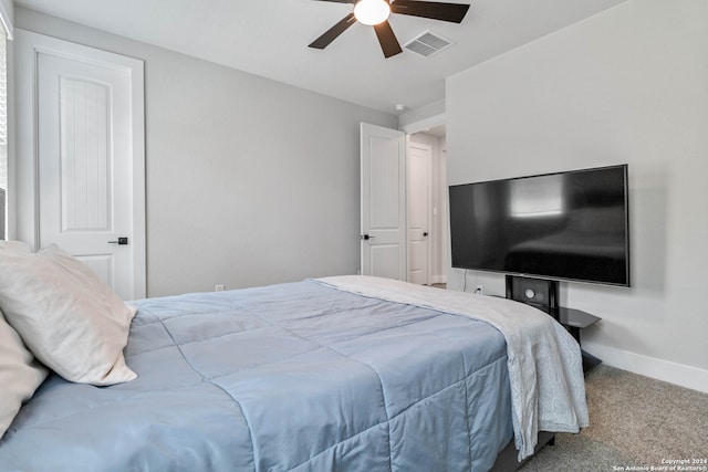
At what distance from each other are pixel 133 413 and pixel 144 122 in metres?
2.96

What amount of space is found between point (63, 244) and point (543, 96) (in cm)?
413

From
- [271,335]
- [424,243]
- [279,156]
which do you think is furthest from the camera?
[424,243]

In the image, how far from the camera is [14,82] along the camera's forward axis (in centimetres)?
242

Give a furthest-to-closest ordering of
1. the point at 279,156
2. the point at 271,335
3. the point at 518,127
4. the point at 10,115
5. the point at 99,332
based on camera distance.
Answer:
1. the point at 279,156
2. the point at 518,127
3. the point at 10,115
4. the point at 271,335
5. the point at 99,332

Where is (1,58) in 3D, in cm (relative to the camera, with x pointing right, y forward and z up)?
(-229, 221, 116)

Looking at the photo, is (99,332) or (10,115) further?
(10,115)

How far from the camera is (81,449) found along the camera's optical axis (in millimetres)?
592

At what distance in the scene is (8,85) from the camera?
2342 millimetres

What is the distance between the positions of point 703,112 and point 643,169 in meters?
0.44

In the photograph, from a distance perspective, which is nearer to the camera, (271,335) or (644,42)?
(271,335)

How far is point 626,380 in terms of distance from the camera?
7.75ft

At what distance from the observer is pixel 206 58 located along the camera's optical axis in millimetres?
3209

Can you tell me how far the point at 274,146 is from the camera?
3.71 m

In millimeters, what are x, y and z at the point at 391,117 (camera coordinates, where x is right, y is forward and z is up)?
(523, 4793, 1671)

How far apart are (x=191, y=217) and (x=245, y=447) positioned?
288 centimetres

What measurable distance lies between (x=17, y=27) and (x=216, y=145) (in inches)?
60.0

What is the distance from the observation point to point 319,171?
160 inches

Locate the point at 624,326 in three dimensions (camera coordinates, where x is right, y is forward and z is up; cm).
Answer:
(202, 253, -68)

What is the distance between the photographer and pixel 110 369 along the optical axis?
85 cm

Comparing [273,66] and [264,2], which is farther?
[273,66]

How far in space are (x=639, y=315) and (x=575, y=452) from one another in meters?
1.41

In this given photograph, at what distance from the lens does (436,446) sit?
1.01 meters
